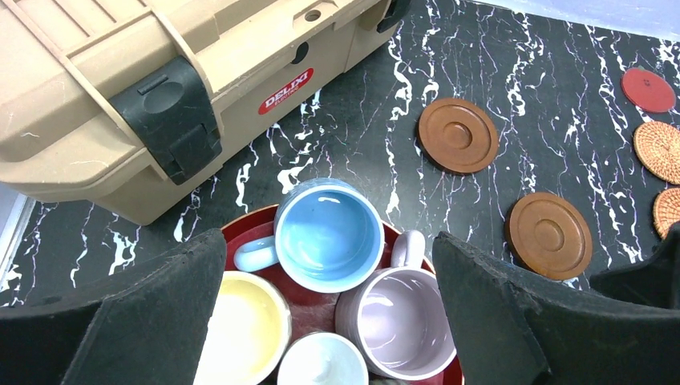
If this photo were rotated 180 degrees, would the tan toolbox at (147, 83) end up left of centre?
no
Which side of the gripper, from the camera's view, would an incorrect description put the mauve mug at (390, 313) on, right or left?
left
